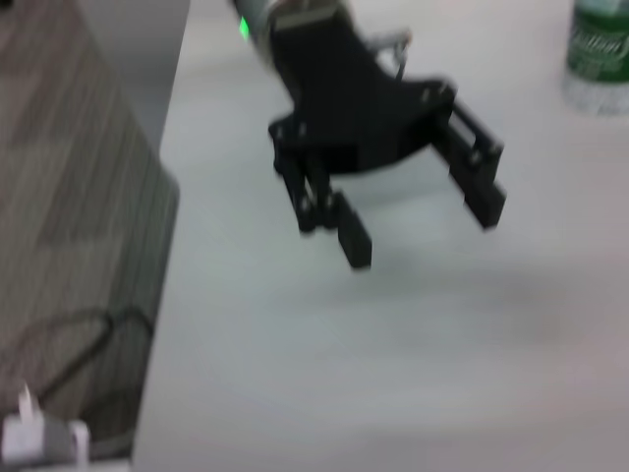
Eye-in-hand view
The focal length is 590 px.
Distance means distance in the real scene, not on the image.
distance from pixel (325,381) to pixel (544,423) is roughly 11.1 cm
distance from pixel (216,445) to pixel (232,360) is roughly 5.0 cm
From the camera's viewpoint, the farther of pixel (232,360) and pixel (347,100) is pixel (232,360).
The Euclidean distance from pixel (347,100) to pixel (184,424) measures 18.8 cm.
Ranking pixel (325,381) and pixel (471,93) by depth, the farther comes out as pixel (471,93).
